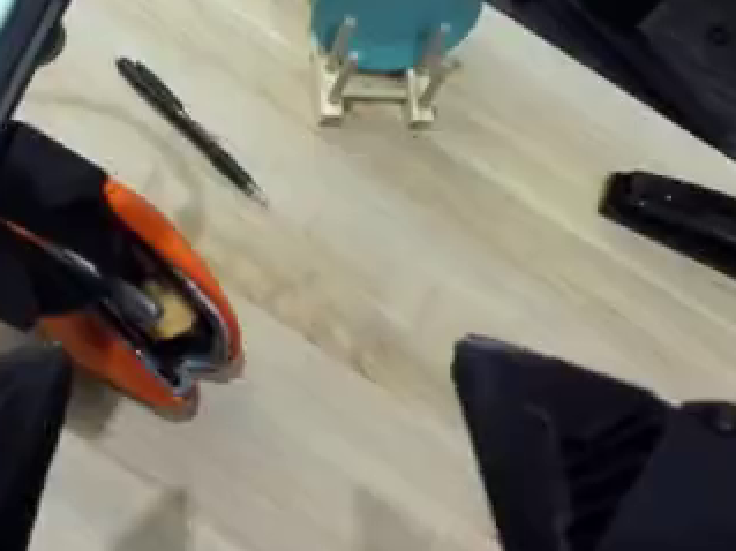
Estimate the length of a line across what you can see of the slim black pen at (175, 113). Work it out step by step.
Physical span ≈ 14.6 cm
Opposite edges: (119, 57), (266, 204)
Apparent span = √((266 − 119)² + (204 − 57)²) = 208 px
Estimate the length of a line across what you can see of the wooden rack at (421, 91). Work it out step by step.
Physical span ≈ 9.6 cm
Opposite edges: (316, 72), (445, 75)
Apparent span = √((445 − 316)² + (75 − 72)²) = 129 px
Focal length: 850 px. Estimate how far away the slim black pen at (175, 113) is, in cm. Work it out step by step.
Depth = focal length × physical span / apparent span = 850 × 14.6 / 208 = 59.7 cm
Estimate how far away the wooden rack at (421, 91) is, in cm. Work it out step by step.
Depth = focal length × physical span / apparent span = 850 × 9.6 / 129 = 63.3 cm
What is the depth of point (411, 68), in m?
0.616
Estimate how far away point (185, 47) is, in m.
0.613
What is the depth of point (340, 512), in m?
0.539
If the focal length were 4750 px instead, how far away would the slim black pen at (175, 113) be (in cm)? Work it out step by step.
Depth = focal length × physical span / apparent span = 4750 × 14.6 / 208 = 333.4 cm
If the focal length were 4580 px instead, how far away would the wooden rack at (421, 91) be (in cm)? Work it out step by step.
Depth = focal length × physical span / apparent span = 4580 × 9.6 / 129 = 340.8 cm
